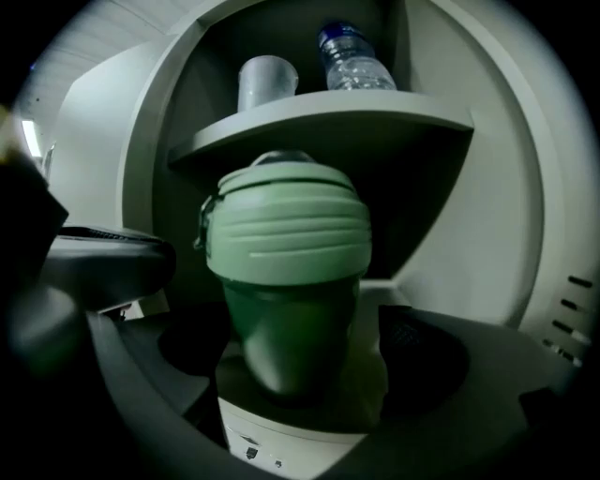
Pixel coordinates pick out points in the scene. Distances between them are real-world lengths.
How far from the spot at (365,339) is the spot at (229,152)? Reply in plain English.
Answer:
Roughly 23.7 centimeters in a straight line.
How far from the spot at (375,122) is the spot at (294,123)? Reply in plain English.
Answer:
Roughly 6.4 centimeters in a straight line.
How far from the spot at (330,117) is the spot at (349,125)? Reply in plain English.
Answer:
Roughly 2.3 centimeters in a straight line.
